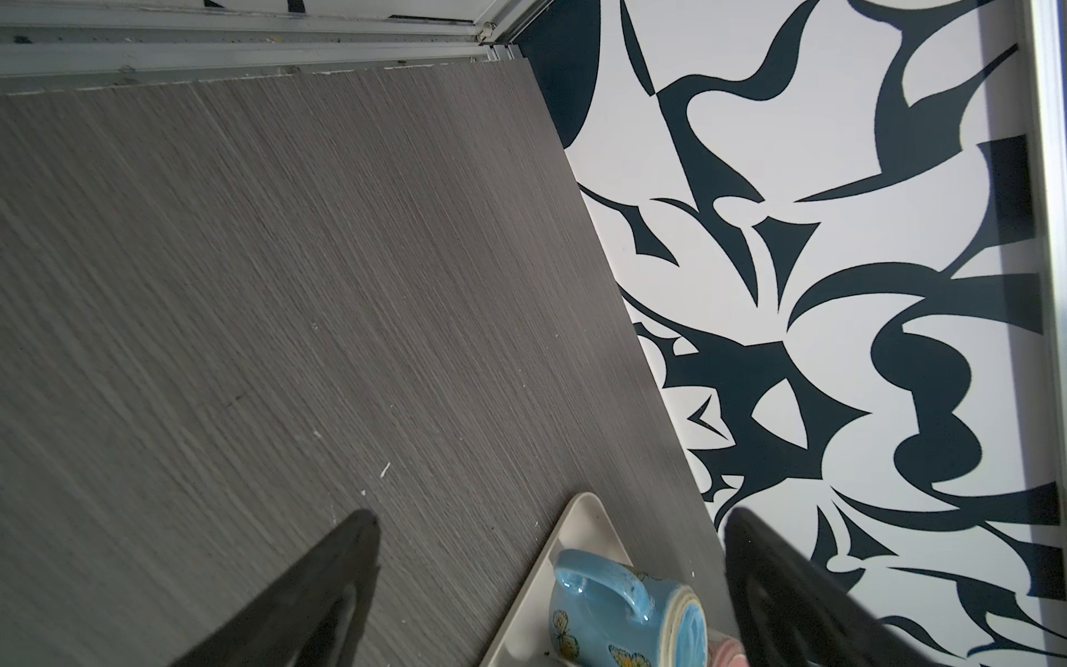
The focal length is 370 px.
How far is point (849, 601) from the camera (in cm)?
6.6
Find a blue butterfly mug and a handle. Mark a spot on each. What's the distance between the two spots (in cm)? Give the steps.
Blue butterfly mug: pixel (624, 619), depth ≈ 29.4 cm
Handle: pixel (579, 566), depth ≈ 31.2 cm
Difference in the image plane ≈ 4.4 cm
Depth difference = 31.2 − 29.4 = 1.8 cm
Straight-line distance = √(difference in the image plane² + depth difference²) = √(4.4² + 1.8²) = 4.8 cm
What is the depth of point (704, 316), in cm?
52.0
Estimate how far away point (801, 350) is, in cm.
48.0
